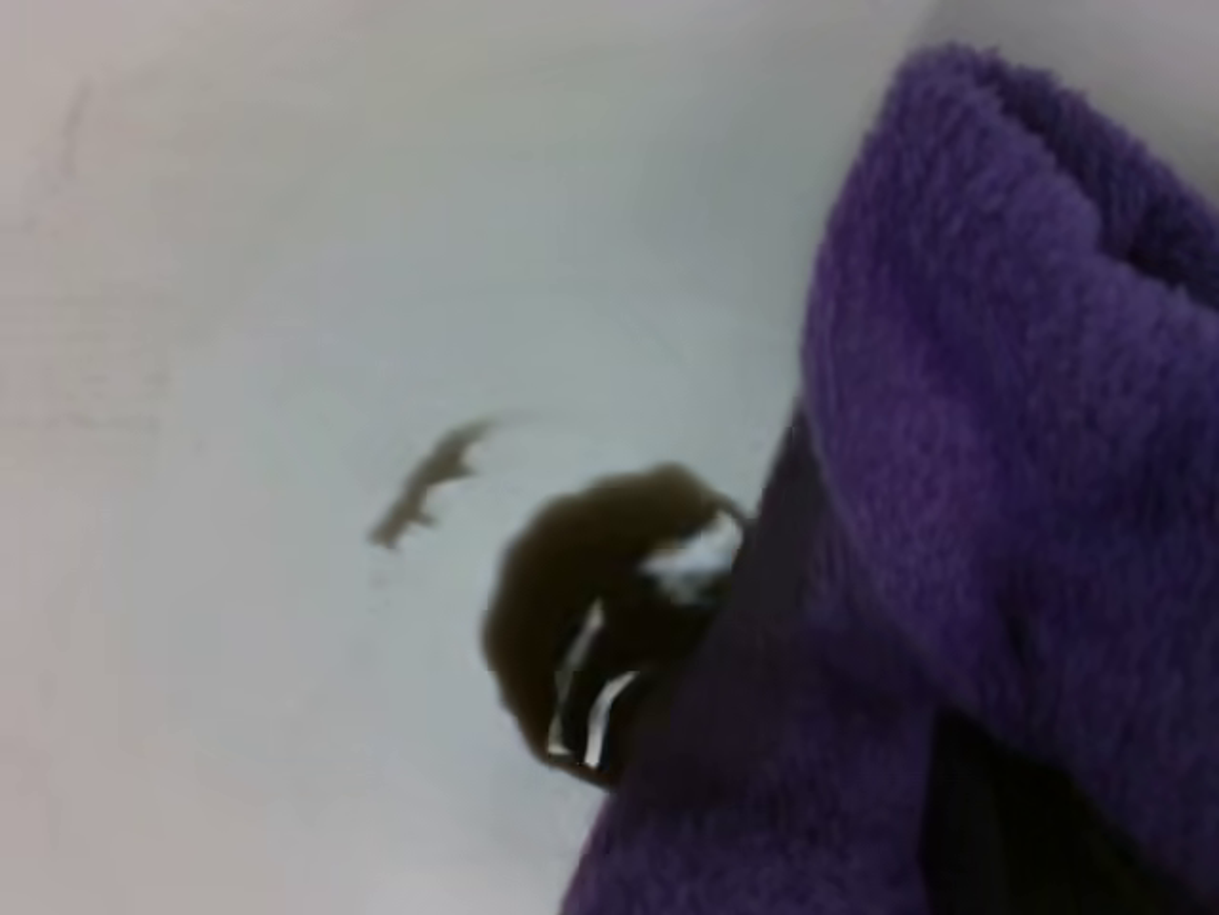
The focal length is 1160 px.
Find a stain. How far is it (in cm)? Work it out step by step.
Position in the image: (446, 466)
Opposite edges: (385, 545), (482, 420)
Size in the image = sqrt((482 - 385)^2 + (545 - 420)^2) = 158 px
Physical size ≈ 2.2 cm
Depth = focal length * physical size / size in the image = 1160 * 2.2 / 158 = 16.2 cm
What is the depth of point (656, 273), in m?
0.150
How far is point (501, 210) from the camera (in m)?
0.153
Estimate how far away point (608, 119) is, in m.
0.150
